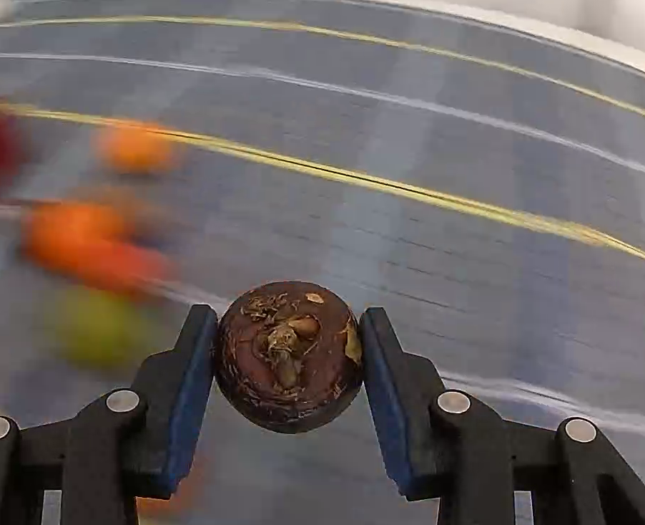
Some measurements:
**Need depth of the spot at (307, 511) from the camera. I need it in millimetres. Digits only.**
150

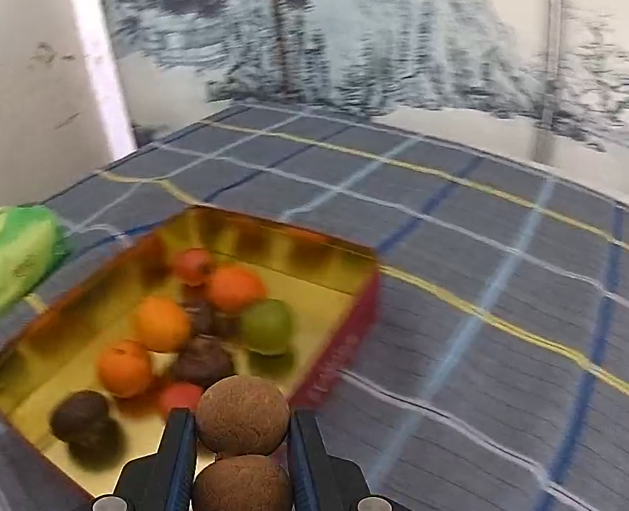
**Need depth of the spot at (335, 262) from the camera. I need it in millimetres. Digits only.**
340

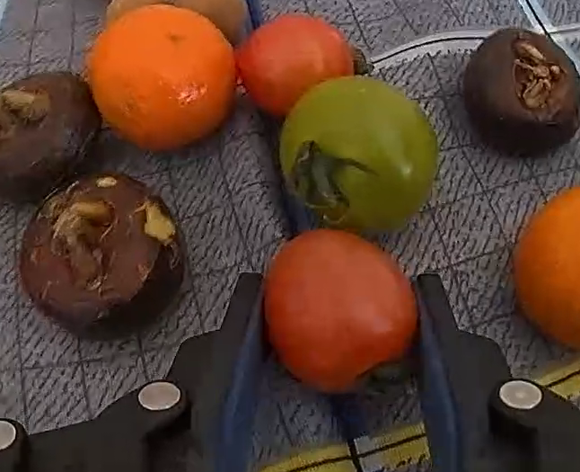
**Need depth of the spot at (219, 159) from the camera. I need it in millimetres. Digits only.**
152

